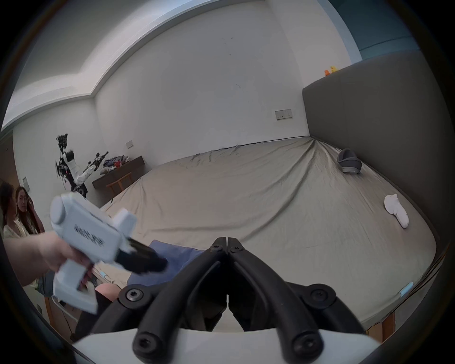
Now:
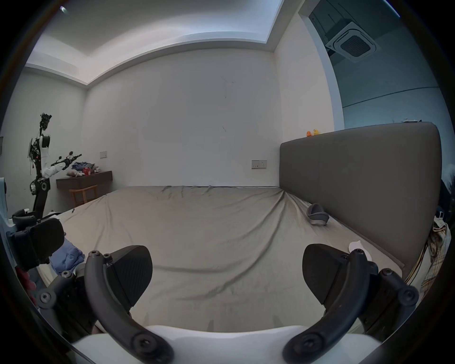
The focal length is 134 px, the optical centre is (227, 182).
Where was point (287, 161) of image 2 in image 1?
[312, 106]
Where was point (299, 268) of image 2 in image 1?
[325, 221]
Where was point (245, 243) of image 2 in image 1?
[268, 196]
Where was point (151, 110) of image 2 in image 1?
[161, 90]
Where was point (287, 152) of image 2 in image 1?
[310, 97]
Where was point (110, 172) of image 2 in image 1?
[140, 157]
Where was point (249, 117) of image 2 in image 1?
[261, 68]
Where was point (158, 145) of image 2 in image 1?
[177, 119]
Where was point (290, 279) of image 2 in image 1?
[313, 236]
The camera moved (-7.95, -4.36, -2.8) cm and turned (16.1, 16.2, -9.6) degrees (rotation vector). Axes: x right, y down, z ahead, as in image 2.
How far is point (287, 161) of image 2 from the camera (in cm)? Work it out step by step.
Match in image 1: (312, 106)
Lens distortion: too large to triangulate
Estimated depth ≈ 124.7 cm
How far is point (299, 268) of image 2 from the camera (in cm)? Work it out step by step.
Match in image 1: (325, 221)
Lens distortion: too large to triangulate
Estimated depth ≈ 33.4 cm
